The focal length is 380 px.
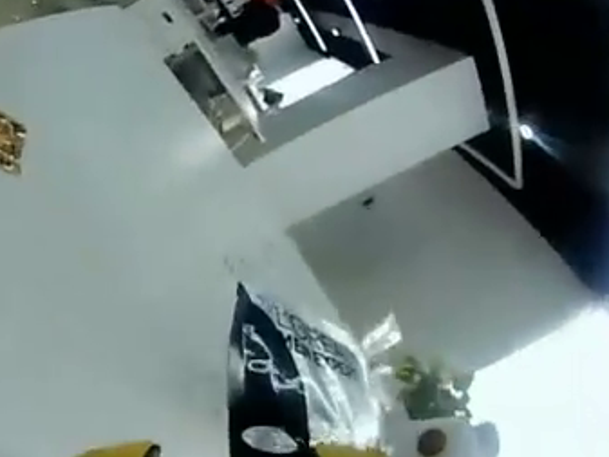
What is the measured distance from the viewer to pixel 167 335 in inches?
12.64

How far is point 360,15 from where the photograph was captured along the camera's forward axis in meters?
4.407

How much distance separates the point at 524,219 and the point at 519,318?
95.0 cm

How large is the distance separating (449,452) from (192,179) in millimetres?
540

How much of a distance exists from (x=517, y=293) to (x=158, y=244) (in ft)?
9.392

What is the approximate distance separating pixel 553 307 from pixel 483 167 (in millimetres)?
1628

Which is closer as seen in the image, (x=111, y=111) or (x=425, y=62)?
(x=111, y=111)

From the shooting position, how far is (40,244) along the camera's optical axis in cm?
22.1

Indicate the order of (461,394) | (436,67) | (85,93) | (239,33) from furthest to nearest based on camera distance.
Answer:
(239,33) → (436,67) → (461,394) → (85,93)

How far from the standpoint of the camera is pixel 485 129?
290.2 cm

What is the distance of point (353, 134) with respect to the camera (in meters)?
2.759

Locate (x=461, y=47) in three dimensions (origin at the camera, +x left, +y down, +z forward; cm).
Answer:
(-133.2, -148.6, 270.2)

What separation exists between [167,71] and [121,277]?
73.8cm

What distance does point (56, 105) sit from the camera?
12.51 inches

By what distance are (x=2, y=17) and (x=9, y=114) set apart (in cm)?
212.8

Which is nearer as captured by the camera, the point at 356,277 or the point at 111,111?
the point at 111,111

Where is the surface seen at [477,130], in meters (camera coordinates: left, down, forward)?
(-1.466, -0.833, 2.901)

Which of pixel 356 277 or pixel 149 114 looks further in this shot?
pixel 356 277

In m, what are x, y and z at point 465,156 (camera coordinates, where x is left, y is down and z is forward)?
(-1.695, -0.778, 3.715)

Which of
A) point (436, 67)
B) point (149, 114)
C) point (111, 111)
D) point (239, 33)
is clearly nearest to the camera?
point (111, 111)

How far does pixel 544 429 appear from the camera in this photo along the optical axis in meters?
1.879

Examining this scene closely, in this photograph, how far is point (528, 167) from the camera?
120.23 inches

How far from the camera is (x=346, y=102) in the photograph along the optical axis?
2.787 m
